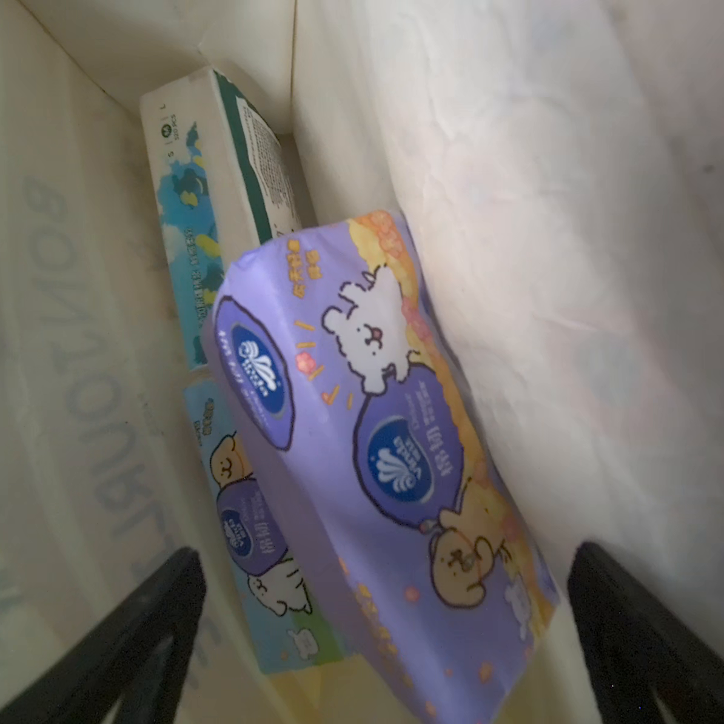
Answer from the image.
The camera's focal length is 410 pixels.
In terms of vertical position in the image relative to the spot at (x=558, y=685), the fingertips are further up.
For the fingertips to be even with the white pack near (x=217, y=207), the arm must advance 130 mm.
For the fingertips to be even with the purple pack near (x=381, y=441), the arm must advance 23 mm.
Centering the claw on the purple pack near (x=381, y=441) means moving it 3 mm left and 22 mm up.
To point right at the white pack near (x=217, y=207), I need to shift 77 mm left and 60 mm up.
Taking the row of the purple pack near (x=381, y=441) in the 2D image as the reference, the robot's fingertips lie below it.
